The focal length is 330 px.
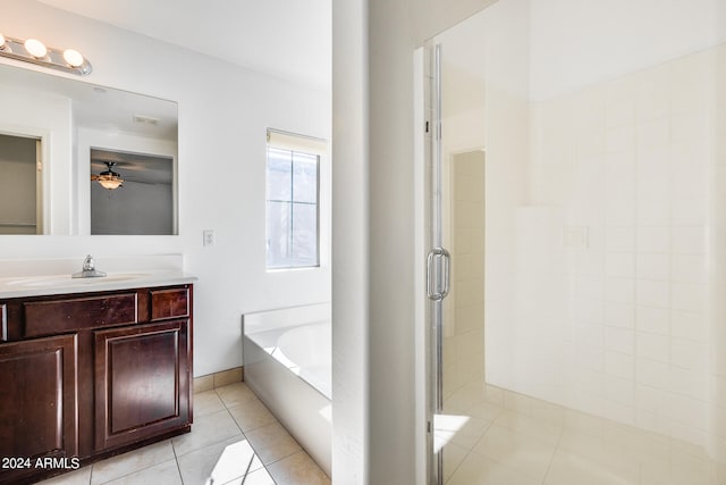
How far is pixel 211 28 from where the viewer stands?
2094 millimetres

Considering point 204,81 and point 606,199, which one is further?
point 204,81

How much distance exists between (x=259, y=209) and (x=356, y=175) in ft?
5.56

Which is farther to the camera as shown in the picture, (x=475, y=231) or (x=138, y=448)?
(x=138, y=448)

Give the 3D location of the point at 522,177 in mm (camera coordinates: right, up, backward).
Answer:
(476, 193, -982)

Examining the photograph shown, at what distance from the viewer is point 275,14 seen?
6.40ft

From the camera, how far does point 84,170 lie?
6.57 feet

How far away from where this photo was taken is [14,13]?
1810mm

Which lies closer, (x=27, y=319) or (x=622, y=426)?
(x=622, y=426)

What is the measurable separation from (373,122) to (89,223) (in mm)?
1935

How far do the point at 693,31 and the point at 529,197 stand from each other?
472 mm

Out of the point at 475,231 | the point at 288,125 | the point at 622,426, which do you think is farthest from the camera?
the point at 288,125

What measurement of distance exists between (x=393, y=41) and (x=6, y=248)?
227cm

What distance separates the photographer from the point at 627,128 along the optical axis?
0.80m

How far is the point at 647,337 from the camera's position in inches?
30.8

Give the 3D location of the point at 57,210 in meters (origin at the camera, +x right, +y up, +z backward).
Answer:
(-1.78, 0.18, -1.92)

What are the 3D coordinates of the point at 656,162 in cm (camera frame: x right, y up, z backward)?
(68, 18, -76)

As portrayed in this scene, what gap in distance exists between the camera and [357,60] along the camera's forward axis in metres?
1.16

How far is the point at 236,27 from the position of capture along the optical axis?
2082mm

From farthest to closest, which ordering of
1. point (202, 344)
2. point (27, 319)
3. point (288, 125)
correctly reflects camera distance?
point (288, 125) → point (202, 344) → point (27, 319)

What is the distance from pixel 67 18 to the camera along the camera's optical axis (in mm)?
1932

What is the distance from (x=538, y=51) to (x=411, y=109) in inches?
16.4

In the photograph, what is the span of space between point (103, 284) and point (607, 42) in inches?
84.2
